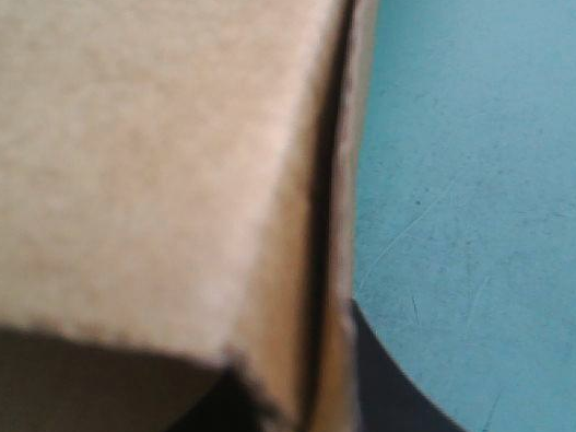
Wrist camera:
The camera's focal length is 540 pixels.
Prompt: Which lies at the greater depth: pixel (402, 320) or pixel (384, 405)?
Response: pixel (402, 320)

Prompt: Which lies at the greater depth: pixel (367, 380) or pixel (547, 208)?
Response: pixel (547, 208)

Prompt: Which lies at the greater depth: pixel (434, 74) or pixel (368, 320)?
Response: pixel (434, 74)

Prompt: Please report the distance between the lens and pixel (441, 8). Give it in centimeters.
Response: 34.6 centimeters

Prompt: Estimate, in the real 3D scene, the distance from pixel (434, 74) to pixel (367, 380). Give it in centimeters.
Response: 26.5 centimeters

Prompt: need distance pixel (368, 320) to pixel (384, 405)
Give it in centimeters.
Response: 16.3 centimeters

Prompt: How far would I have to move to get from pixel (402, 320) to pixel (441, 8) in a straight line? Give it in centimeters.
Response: 21.7 centimeters

